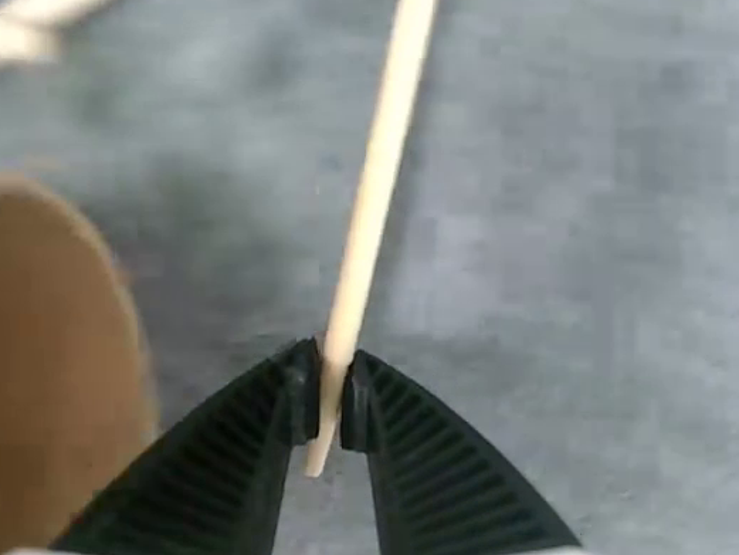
1. In the actual world, pixel x=227, y=423 is how far from pixel x=450, y=554? Tell me briefly.
Roughly 0.041 m.
2. How far apart, point to point, are pixel x=504, y=525 and pixel x=692, y=375? Tell me briefly.
About 0.107 m.
3. distance camera pixel x=450, y=554
Tell me briefly.
Somewhere near 0.081 m.
4. Which sits in front relative to the camera, pixel x=227, y=423 or pixel x=582, y=298? Answer in a sentence.
That's pixel x=227, y=423.
5. Pixel x=692, y=375 — depth? Tell me briefly.
Around 0.169 m.
6. From where this photo was taken, how far away is pixel x=134, y=477? Answer in a sentence.
The camera is 0.090 m from pixel x=134, y=477.
